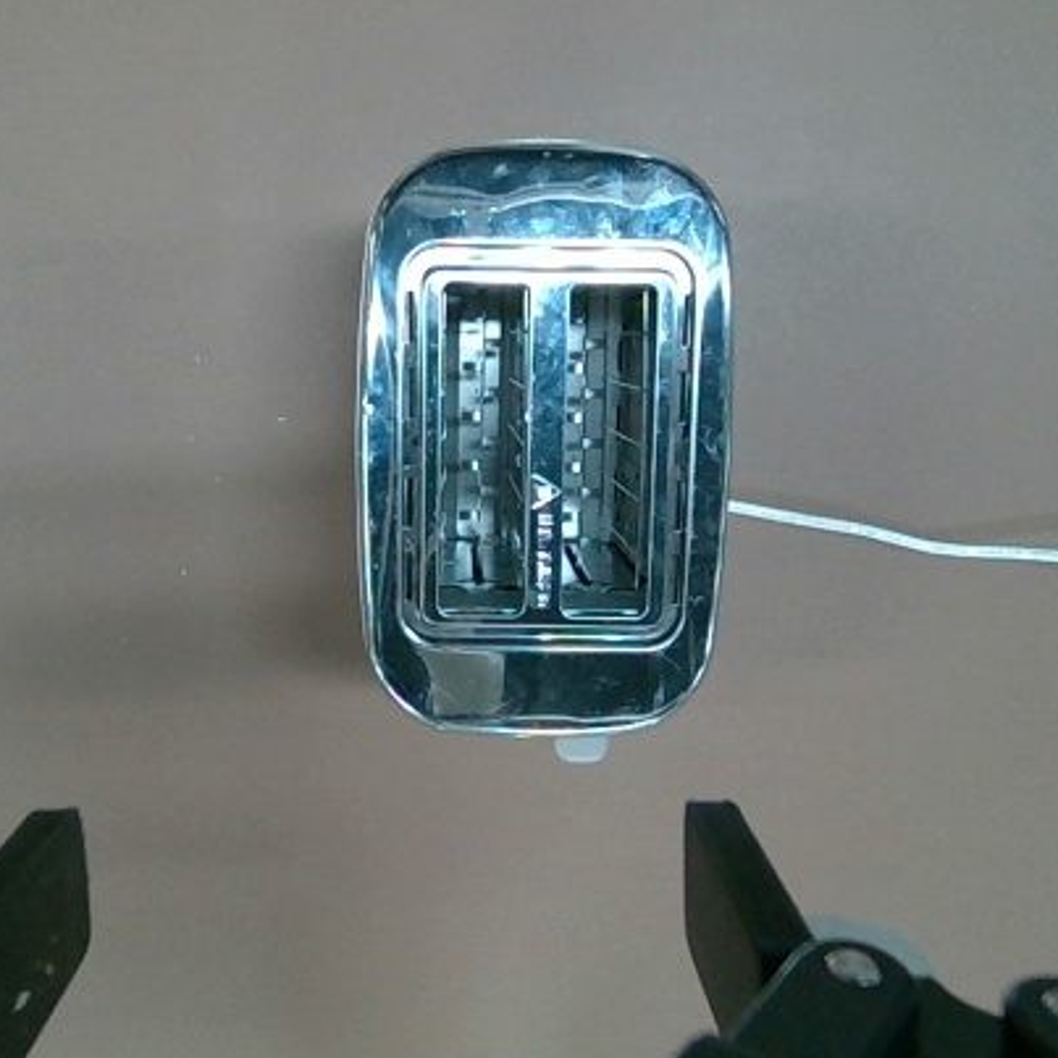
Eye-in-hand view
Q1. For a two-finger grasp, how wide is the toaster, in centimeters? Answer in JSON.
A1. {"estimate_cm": 15.3}

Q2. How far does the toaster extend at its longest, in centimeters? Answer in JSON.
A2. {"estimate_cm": 24.6}

